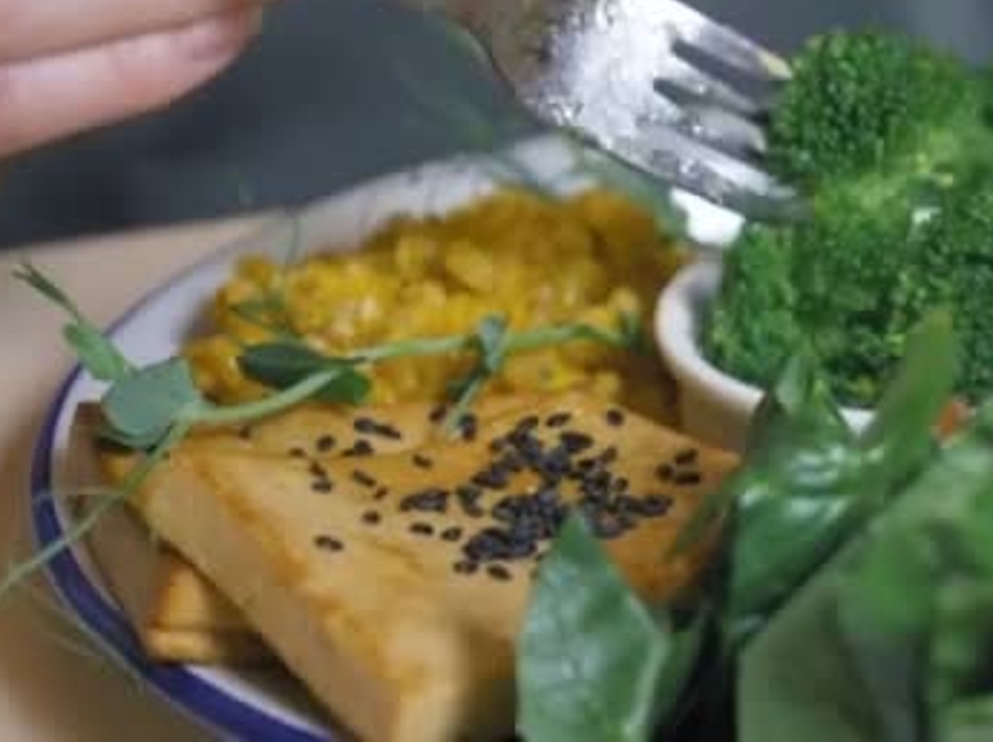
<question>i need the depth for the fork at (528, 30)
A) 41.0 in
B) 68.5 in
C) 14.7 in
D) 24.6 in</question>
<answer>D) 24.6 in</answer>
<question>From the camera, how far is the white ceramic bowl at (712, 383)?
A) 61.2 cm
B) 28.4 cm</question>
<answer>A) 61.2 cm</answer>
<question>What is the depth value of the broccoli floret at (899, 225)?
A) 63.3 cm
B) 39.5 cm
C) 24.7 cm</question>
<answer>A) 63.3 cm</answer>
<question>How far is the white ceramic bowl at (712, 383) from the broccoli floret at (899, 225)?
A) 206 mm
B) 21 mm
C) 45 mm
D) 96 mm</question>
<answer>C) 45 mm</answer>
